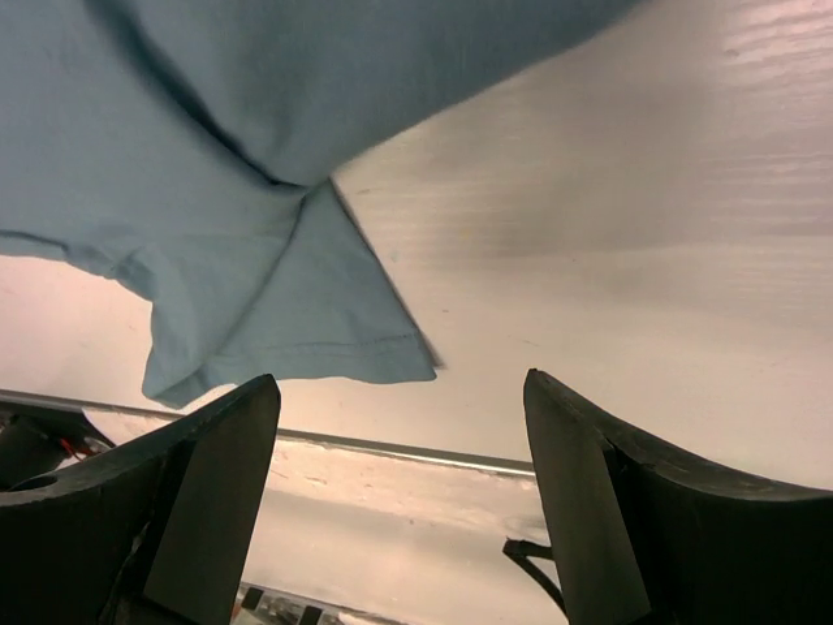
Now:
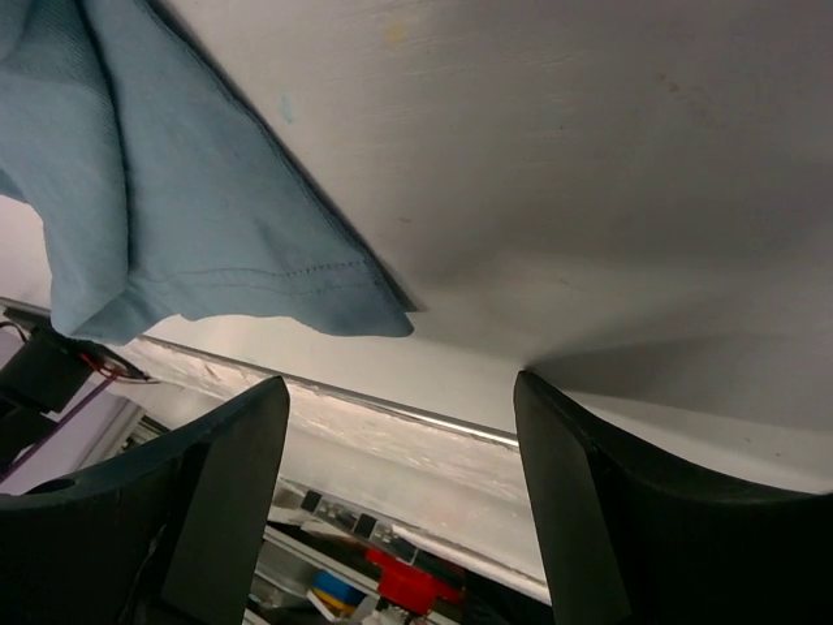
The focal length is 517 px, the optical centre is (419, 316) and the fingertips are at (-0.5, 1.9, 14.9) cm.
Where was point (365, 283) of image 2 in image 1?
[412, 347]
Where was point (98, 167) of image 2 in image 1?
[253, 279]
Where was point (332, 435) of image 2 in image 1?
[324, 491]
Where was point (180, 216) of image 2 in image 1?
[287, 310]
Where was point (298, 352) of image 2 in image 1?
[332, 409]
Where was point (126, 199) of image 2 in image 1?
[253, 300]
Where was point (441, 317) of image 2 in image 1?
[456, 371]
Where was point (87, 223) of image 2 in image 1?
[225, 311]
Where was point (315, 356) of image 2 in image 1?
[345, 411]
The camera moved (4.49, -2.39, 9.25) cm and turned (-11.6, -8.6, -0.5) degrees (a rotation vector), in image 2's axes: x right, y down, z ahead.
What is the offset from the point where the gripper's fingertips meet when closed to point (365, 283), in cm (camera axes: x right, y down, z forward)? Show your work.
Match in image 1: (412, 347)
Lens distortion: small
With the camera's turn undone = (412, 347) rotated by (11.6, 8.6, 0.5) degrees = (491, 242)
Shift in x = 491 - 365 = 126 px
Pixels from centre = 491 - 419 = 72 px
Depth = (focal length · move right - pixels from centre · move ahead) / shift = (517 · 4.49 - 72 · 9.25) / 126 = (2321.33 - 666) / 126 = 1655.33 / 126 = 13.1 cm
Right of the camera = (x - centre x) · depth / focal length = (365 - 419) · 13.1 / 517 = -1.4 cm
Down from the camera = (y - centre y) · depth / focal length = (283 - 316) · 13.1 / 517 = -0.8 cm
From the fingertips = (right, down, depth) - fingertips = (-1.4, -0.8, 13.1) - (-0.5, 1.9, 14.9) = (-0.9, -2.7, -1.8) cm
Would the fingertips close on that exact spot? no
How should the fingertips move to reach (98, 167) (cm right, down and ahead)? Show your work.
Match in image 1: (253, 279)
Lens distortion: small
With the camera's turn undone = (253, 279) rotated by (11.6, 8.6, 0.5) degrees = (332, 173)
Shift in x = 332 - 98 = 234 px
Pixels from centre = 332 - 419 = -87 px
Depth = (focal length · move right - pixels from centre · move ahead) / shift = (517 · 4.49 - (-87) · 9.25) / 234 = (2321.33 - (-804.75)) / 234 = 3126.08 / 234 = 13.4 cm
Right of the camera ≈ -8.5 cm
Down from the camera ≈ -3.9 cm
From the fingertips = (right, down, depth) - fingertips = (-8.5, -3.9, 13.4) - (-0.5, 1.9, 14.9) = (-8.0, -5.8, -1.5) cm
Would the fingertips close on that exact spot? no
